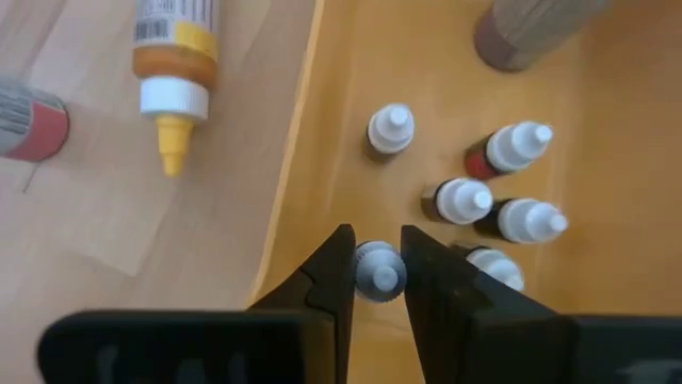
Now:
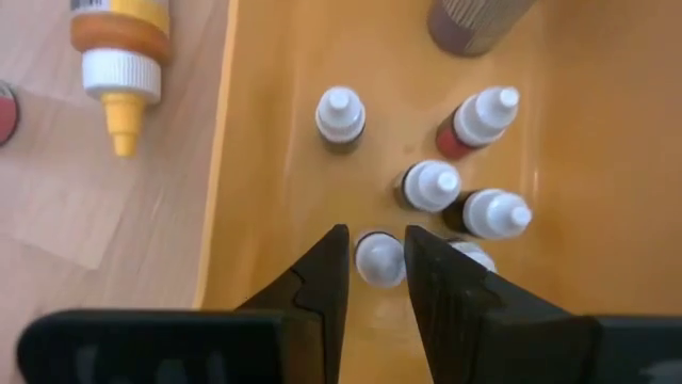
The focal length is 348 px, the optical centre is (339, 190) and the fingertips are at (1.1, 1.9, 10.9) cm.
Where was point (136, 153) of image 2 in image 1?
[182, 172]
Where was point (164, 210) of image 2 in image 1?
[201, 224]
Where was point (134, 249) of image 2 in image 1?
[172, 258]
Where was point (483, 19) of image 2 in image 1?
[527, 38]
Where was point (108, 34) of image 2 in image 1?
[166, 64]
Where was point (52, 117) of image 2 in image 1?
[100, 130]
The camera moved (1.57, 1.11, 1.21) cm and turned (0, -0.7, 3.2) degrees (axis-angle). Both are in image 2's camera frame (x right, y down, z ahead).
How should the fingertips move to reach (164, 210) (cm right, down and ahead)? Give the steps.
In image 1: (201, 224)
Lens distortion: small
Without the rotation = (201, 224) rotated by (0, 0.7, -3.2) degrees = (208, 231)
Shift in x = 208 - 164 = 44 px
Pixels from centre = 208 - 339 = -131 px
Depth = (focal length × move right - pixels from centre × move ahead) / shift = (348 × 1.57 - (-131) × 1.21) / 44 = (546.36 - (-158.51)) / 44 = 704.87 / 44 = 16.0 cm
Right of the camera = (x - centre x) × depth / focal length = (164 - 339) × 16.0 / 348 = -8.0 cm
Down from the camera = (y - centre y) × depth / focal length = (210 - 190) × 16.0 / 348 = 0.9 cm
From the fingertips = (right, down, depth) - fingertips = (-8.0, 0.9, 16.0) - (1.1, 1.9, 10.9) = (-9.1, -1.0, 5.1) cm
Between the fingers? no
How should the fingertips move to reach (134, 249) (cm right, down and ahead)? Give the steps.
In image 1: (172, 258)
Lens distortion: small
Without the rotation = (172, 258) rotated by (0, 0.7, -3.2) degrees = (181, 267)
Shift in x = 181 - 134 = 47 px
Pixels from centre = 181 - 339 = -158 px
Depth = (focal length × move right - pixels from centre × move ahead) / shift = (348 × 1.57 - (-158) × 1.21) / 47 = (546.36 - (-191.18)) / 47 = 737.54 / 47 = 15.7 cm
Right of the camera = (x - centre x) × depth / focal length = (134 - 339) × 15.7 / 348 = -9.2 cm
Down from the camera = (y - centre y) × depth / focal length = (249 - 190) × 15.7 / 348 = 2.7 cm
From the fingertips = (right, down, depth) - fingertips = (-9.2, 2.7, 15.7) - (1.1, 1.9, 10.9) = (-10.3, 0.8, 4.8) cm
Between the fingers? no
